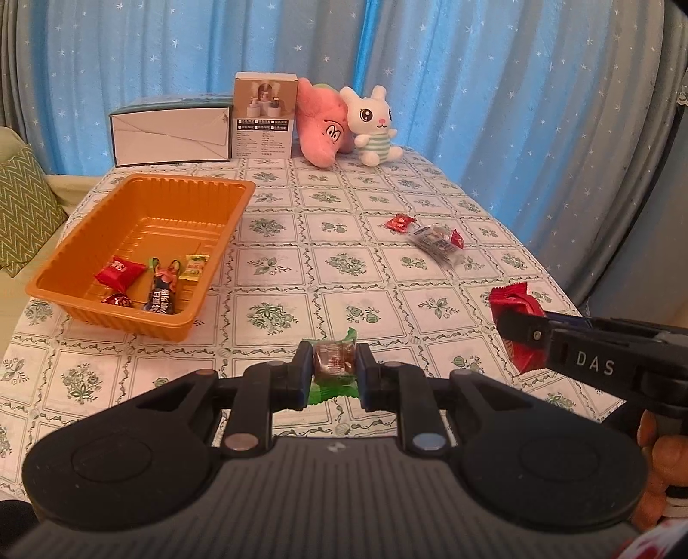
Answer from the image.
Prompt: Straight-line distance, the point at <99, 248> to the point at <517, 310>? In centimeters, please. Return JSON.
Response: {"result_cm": 45.5}

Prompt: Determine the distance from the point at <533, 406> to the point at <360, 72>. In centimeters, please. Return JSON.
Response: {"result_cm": 90.2}

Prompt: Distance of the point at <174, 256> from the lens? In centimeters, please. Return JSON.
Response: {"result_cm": 38.2}

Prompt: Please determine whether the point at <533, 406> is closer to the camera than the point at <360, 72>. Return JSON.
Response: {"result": true}

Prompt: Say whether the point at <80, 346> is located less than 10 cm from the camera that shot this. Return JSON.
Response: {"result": false}

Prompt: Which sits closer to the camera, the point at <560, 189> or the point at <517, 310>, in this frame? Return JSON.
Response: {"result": "point at <517, 310>"}

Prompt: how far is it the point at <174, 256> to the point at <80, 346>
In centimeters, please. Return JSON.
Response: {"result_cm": 17.3}

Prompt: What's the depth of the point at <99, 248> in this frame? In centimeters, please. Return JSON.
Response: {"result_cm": 33.6}

